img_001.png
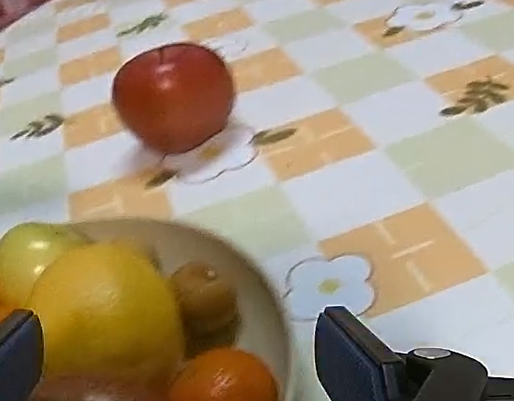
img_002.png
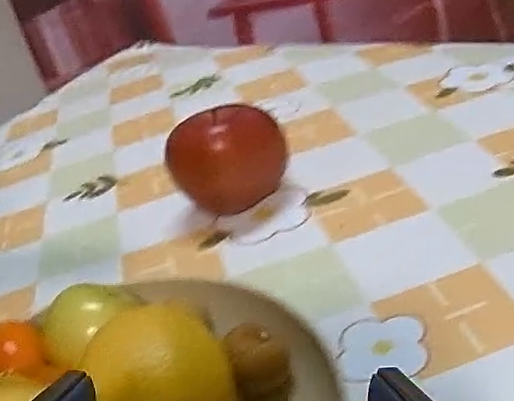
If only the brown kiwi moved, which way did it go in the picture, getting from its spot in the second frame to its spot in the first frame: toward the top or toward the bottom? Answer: Toward the top.
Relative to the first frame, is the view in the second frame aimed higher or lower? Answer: Higher.
